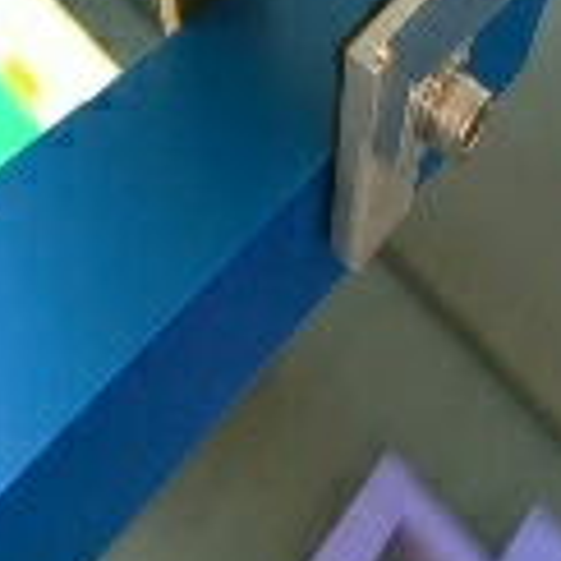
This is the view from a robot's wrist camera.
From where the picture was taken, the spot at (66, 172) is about 12.7 cm away.
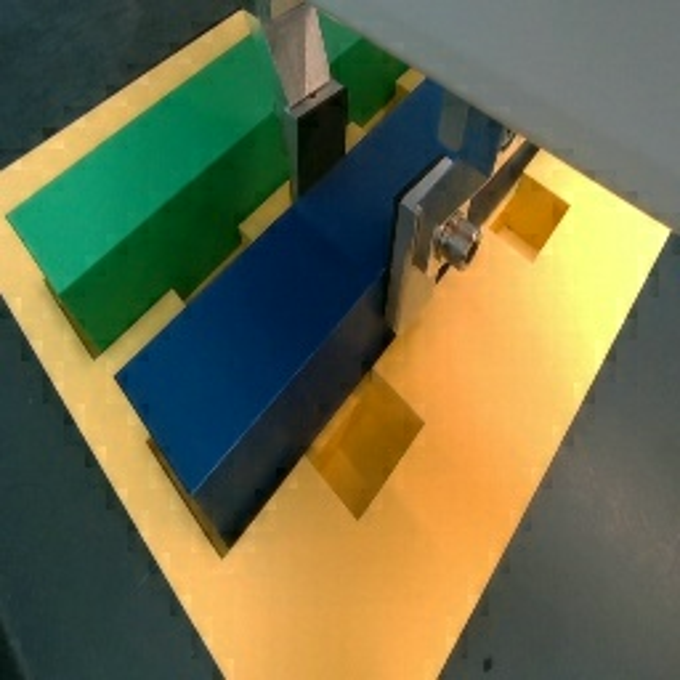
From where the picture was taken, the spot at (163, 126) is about 15.5 cm away.
